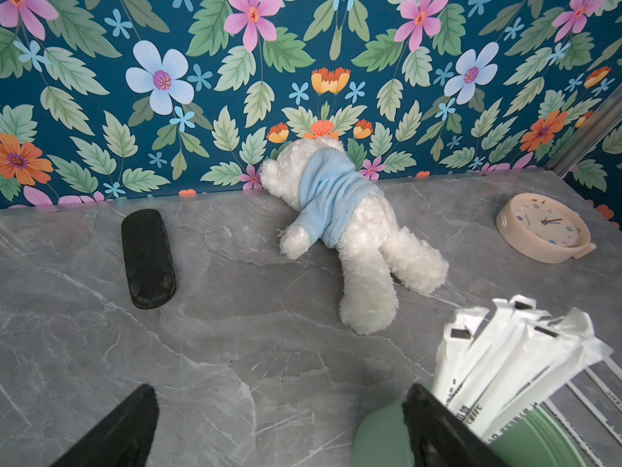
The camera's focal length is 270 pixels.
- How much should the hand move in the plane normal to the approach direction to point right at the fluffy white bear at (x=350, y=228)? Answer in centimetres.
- 8.9 centimeters to the right, 6.1 centimeters down
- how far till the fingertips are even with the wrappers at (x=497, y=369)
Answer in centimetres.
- approx. 5.2 centimeters
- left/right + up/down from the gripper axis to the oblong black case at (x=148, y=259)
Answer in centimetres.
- 19.0 centimeters to the left, 10.0 centimeters down
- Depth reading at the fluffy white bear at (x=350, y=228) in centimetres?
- approx. 36.8 centimeters
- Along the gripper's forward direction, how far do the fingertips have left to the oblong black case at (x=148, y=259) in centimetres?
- approx. 26.7 centimeters
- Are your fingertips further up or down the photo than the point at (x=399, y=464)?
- up
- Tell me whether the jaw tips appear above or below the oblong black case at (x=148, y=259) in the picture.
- below
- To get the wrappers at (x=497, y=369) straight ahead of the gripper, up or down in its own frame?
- down
